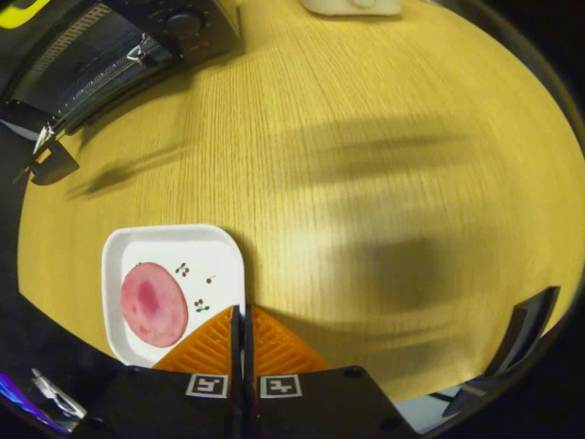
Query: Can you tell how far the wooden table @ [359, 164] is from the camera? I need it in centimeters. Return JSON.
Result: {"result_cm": 16.9}
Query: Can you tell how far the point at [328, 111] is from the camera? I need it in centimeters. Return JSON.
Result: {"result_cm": 18.1}
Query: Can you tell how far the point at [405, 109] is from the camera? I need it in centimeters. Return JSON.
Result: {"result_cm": 16.6}
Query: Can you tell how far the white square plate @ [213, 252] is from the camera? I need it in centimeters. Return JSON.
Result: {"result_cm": 17.1}
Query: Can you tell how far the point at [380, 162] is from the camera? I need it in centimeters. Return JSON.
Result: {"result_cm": 16.5}
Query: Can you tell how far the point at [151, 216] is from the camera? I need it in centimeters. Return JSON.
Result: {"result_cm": 20.0}
